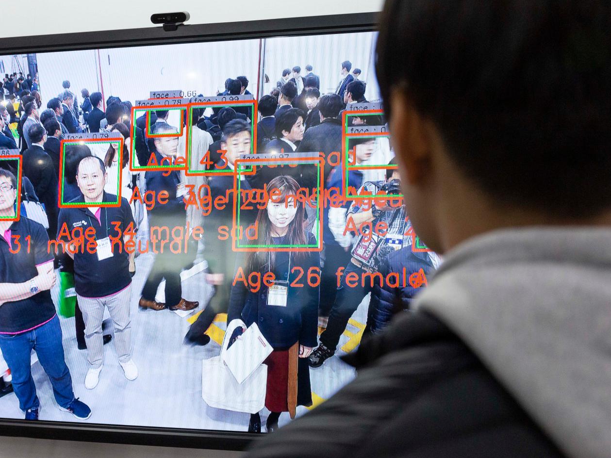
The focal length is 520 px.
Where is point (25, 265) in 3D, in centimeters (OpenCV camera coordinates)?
(-84, 11, 155)

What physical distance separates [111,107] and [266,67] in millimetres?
479

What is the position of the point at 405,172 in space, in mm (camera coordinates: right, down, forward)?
(87, -49, 453)

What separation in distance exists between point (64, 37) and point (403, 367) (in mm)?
1605

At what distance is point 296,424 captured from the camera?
1.22ft

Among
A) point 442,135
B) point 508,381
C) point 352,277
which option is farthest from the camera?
point 352,277

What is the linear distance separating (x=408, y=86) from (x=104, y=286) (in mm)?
1324

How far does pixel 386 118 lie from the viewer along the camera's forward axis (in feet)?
1.53

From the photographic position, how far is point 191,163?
4.87ft

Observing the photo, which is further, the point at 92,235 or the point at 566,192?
the point at 92,235

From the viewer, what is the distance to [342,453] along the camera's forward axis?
0.34m

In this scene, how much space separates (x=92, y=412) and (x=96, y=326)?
0.25 meters

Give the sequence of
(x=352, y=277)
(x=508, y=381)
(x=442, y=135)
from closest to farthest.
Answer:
(x=508, y=381)
(x=442, y=135)
(x=352, y=277)

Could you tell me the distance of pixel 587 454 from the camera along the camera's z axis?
0.31 meters

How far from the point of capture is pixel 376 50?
1.45ft

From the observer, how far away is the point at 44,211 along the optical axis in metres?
1.55

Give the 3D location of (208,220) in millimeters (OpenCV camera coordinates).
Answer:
(-277, -26, 1474)

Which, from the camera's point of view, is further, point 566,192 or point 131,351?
point 131,351

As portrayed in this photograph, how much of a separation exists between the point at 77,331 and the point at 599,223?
4.81 ft

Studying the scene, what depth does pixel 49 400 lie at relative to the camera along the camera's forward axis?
4.98 ft

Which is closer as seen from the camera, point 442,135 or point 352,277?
point 442,135

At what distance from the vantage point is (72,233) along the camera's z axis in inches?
60.6

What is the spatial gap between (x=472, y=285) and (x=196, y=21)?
5.07ft
